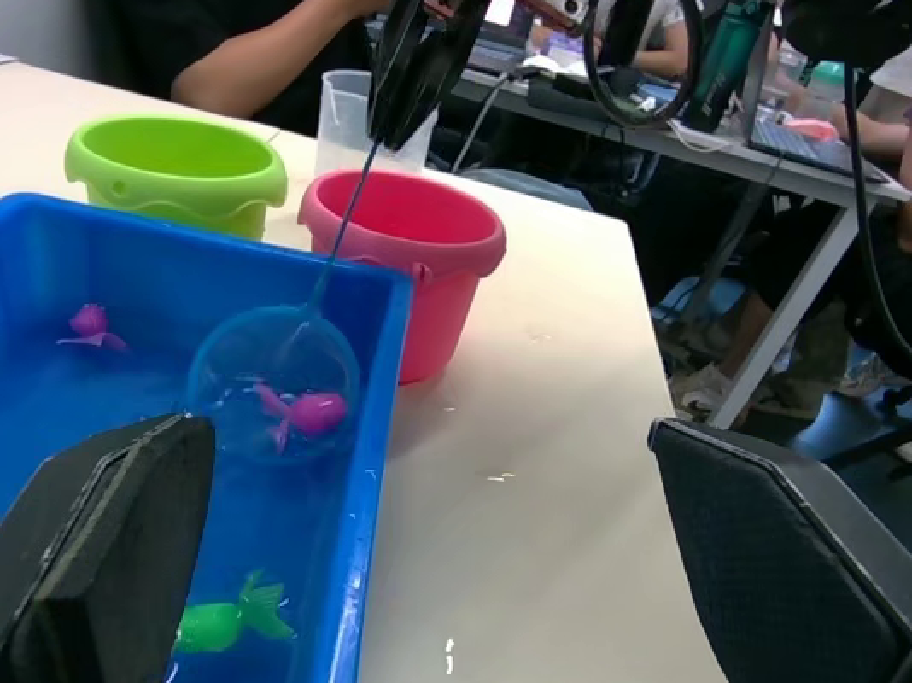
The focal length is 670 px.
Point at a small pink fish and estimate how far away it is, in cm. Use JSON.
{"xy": [316, 414], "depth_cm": 30.1}
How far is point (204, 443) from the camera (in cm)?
9.5
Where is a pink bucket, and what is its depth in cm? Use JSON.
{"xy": [414, 226], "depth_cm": 42.5}
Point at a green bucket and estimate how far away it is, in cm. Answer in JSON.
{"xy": [214, 195], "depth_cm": 34.8}
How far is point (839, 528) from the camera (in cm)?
6.5
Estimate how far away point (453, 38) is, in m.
0.291
